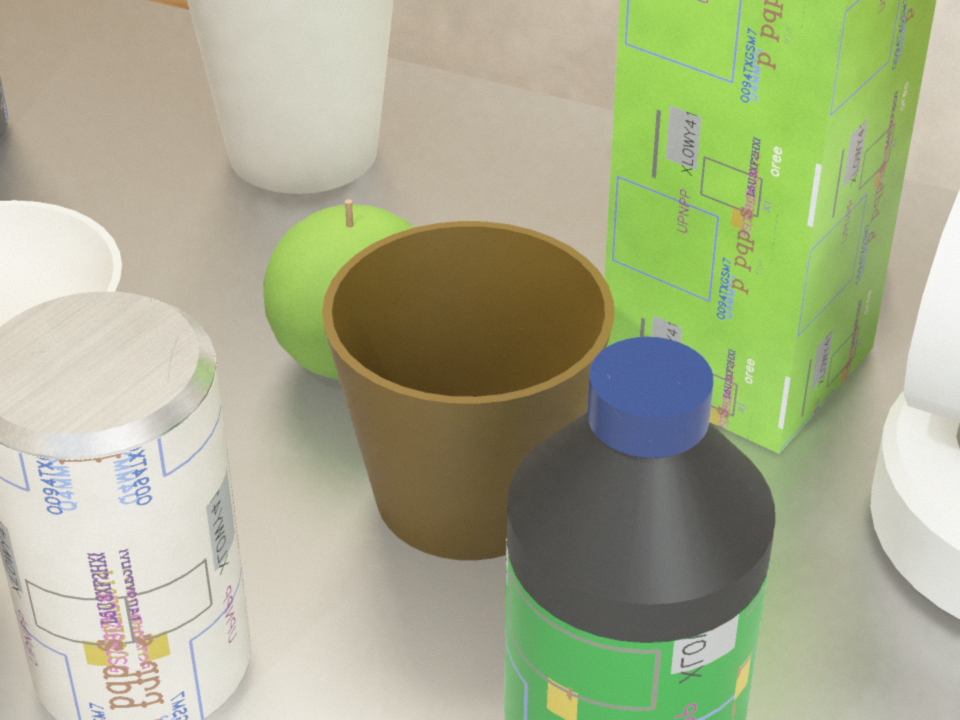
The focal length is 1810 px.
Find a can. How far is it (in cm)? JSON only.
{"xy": [119, 510], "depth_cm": 46.6}
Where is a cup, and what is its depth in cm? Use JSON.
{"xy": [461, 343], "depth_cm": 61.2}
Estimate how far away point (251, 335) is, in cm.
67.4
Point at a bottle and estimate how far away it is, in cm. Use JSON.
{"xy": [636, 552], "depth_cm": 43.8}
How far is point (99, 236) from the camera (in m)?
0.68
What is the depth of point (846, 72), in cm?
53.3
